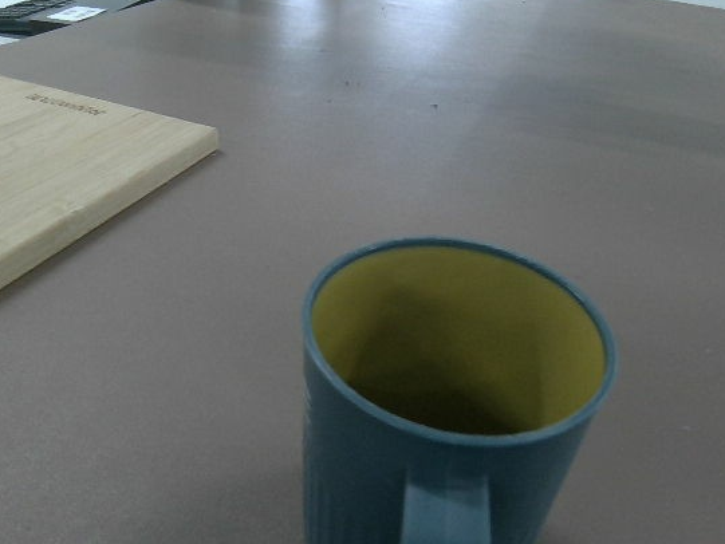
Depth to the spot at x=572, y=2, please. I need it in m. 1.070
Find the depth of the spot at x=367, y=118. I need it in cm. 54.5
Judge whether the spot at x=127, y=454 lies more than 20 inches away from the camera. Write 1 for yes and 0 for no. 0
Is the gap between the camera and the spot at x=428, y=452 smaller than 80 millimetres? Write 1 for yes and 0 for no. 0
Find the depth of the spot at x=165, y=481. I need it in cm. 22.6
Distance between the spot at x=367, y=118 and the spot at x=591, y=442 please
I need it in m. 0.364
